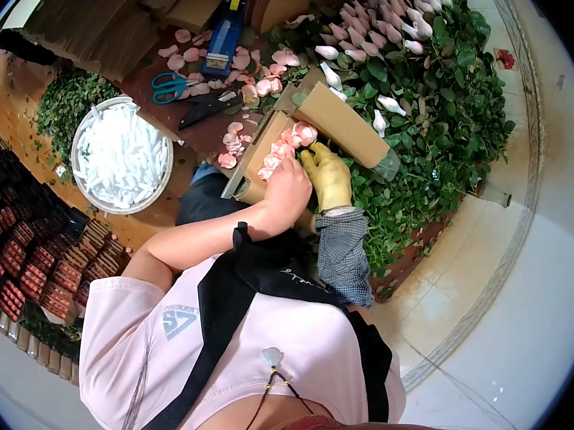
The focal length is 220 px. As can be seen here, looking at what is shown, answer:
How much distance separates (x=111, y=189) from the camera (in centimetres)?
80.7

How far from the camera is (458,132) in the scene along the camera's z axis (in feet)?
1.763

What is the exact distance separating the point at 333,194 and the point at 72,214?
171.4cm

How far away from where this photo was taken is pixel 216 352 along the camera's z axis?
146mm

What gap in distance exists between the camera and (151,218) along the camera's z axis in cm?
130.8

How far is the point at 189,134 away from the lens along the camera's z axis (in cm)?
46.1

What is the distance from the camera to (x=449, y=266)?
0.945 meters

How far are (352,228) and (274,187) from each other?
0.154 meters

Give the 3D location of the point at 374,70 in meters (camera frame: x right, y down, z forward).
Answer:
(0.210, -0.332, 0.402)

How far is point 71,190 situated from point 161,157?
101.3 cm

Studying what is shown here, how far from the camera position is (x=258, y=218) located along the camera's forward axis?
326mm

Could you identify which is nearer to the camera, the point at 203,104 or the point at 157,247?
the point at 157,247

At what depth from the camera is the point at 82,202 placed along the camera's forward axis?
1.033 metres

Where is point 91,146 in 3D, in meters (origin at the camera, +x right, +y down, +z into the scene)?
(-0.890, -0.319, 0.679)

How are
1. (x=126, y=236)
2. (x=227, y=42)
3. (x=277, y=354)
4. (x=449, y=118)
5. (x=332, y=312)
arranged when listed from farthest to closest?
1. (x=126, y=236)
2. (x=449, y=118)
3. (x=227, y=42)
4. (x=332, y=312)
5. (x=277, y=354)

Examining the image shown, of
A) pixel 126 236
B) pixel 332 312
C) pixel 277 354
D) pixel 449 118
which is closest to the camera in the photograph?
pixel 277 354

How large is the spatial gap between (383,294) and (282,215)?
978 mm

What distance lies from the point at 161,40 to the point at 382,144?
1.831ft

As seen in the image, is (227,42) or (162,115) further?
(162,115)

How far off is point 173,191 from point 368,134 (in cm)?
131.0

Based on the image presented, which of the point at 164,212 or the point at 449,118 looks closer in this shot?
the point at 449,118

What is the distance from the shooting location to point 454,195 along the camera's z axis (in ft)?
2.329

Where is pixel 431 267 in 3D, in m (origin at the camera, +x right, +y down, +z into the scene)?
(0.818, 0.295, 1.022)
